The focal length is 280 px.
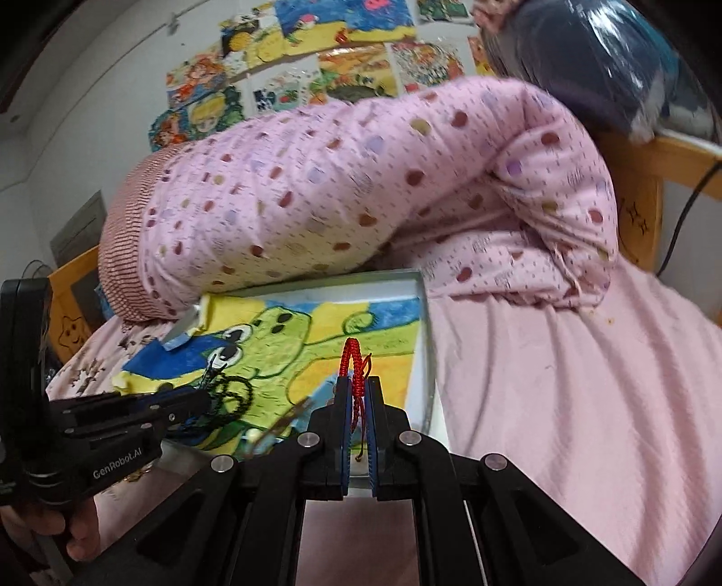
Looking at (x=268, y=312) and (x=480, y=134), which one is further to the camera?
(x=268, y=312)

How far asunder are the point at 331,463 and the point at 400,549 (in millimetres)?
113

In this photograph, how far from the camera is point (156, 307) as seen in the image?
404mm

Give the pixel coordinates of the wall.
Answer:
(98, 120)

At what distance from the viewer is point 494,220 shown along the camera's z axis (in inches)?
11.81

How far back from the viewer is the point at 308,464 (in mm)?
67

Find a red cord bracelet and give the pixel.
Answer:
(358,363)

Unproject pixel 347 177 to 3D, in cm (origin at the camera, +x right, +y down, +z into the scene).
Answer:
(-0.9, -13.1, 24.5)

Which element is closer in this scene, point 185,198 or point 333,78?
point 185,198

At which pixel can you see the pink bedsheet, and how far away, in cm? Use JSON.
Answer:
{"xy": [564, 383], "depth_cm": 16.6}

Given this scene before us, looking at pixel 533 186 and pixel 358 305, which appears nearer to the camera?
pixel 533 186

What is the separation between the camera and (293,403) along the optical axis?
0.779 ft

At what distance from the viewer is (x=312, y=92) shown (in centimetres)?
76.0

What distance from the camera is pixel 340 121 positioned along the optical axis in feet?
0.930

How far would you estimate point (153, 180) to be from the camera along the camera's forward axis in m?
0.383

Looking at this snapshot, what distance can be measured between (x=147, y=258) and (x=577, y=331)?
1.887 feet

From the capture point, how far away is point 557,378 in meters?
0.174

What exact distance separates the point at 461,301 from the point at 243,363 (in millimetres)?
261

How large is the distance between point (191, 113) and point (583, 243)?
1.306m

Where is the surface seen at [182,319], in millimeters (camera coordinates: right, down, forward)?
(-266, 9, 366)
